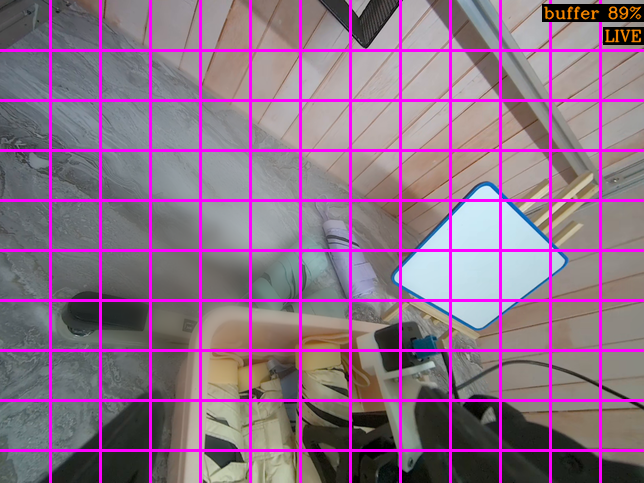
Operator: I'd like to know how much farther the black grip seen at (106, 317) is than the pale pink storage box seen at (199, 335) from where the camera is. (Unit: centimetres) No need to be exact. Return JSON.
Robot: {"result_cm": 3}
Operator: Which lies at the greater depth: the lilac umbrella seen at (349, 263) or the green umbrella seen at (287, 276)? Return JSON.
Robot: {"result": "lilac umbrella"}
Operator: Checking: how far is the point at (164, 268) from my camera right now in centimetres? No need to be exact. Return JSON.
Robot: {"result_cm": 33}
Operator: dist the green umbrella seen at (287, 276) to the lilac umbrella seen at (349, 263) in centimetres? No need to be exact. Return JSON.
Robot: {"result_cm": 15}
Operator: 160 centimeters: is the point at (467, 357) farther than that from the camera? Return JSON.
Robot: {"result": false}
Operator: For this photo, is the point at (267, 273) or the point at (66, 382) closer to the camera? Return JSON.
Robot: {"result": "point at (66, 382)"}
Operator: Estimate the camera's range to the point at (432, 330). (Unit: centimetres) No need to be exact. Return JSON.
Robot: {"result_cm": 68}
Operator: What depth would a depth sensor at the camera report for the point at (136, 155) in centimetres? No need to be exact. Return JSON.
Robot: {"result_cm": 37}
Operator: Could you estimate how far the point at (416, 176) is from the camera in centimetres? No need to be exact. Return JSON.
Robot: {"result_cm": 75}
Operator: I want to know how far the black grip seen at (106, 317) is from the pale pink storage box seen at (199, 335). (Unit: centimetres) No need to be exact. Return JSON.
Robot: {"result_cm": 11}
